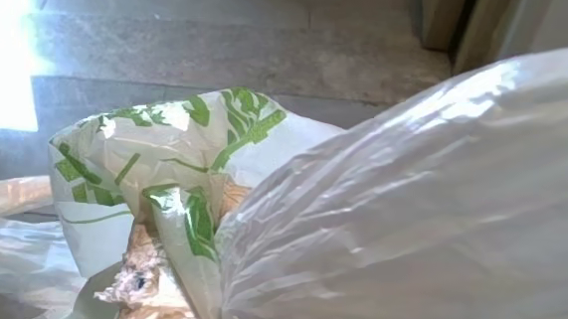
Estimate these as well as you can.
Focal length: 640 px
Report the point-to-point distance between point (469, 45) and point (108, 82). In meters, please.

The distance is about 0.69 meters.

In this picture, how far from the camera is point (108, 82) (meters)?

Roughly 1.25 meters.

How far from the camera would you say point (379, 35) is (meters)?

That's 1.50 meters.

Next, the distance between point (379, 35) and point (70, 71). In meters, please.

My estimate is 0.67 meters.

